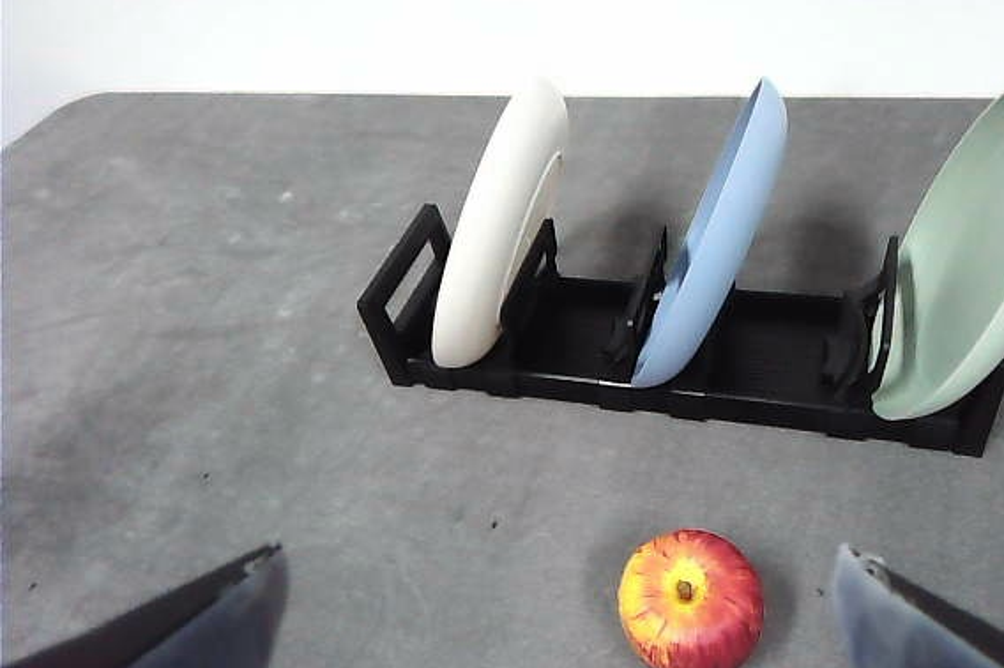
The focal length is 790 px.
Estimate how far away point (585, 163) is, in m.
0.75
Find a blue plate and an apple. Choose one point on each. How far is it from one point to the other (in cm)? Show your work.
Blue plate: at (736, 195), depth ≈ 39.3 cm
Apple: at (690, 596), depth ≈ 38.3 cm
Offset across the image ≈ 19.7 cm
Depth offset = 39.3 - 38.3 = 1.0 cm
Total distance = √(offset across the image² + depth offset²) = √(19.7² + 1.0²) = 19.7 cm
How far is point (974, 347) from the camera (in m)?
0.38
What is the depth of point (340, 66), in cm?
89.3
